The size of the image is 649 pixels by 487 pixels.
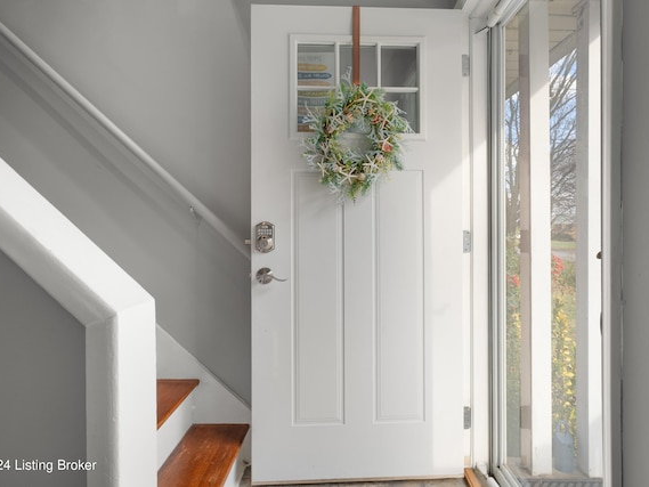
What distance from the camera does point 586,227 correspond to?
1206 mm

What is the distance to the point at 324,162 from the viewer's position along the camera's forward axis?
183 cm

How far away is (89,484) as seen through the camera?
83 cm

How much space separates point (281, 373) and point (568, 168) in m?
1.31

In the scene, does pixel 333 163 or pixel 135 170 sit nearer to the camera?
pixel 333 163

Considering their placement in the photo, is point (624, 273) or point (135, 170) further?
point (135, 170)

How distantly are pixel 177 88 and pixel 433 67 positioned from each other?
1.18 m

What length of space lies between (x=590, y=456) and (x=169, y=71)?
2207 millimetres

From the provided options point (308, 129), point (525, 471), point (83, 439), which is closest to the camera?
point (83, 439)

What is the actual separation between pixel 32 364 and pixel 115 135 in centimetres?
154

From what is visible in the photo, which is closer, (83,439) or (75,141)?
(83,439)

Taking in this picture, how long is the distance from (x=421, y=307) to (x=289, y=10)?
4.42ft

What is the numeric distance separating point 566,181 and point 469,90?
32.0 inches

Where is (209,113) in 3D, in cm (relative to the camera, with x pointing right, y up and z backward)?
(-54, 61, -217)

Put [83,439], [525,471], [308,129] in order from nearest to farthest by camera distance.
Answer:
[83,439] → [525,471] → [308,129]

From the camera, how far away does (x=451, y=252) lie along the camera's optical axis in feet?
6.33

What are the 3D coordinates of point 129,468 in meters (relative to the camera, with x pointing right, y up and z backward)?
(-0.36, -0.42, -0.86)

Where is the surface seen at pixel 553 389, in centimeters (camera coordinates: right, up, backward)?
(70, -44, -138)

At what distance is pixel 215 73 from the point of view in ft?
7.10

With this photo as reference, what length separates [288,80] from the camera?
1910mm

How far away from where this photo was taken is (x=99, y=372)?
833mm

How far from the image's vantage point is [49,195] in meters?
2.21

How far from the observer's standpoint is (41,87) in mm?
2235
